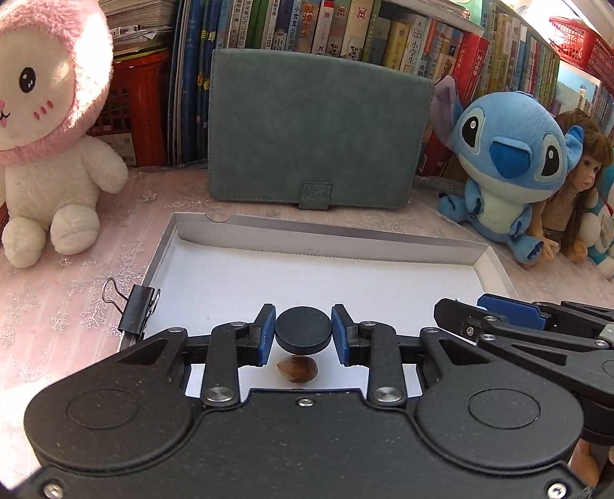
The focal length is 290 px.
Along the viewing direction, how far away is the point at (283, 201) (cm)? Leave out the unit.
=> 29
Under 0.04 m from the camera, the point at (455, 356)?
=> Nope.
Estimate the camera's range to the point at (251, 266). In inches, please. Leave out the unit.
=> 9
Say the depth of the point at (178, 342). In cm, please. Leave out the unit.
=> 8
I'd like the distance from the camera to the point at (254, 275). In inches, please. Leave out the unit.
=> 9
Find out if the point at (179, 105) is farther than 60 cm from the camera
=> Nope.
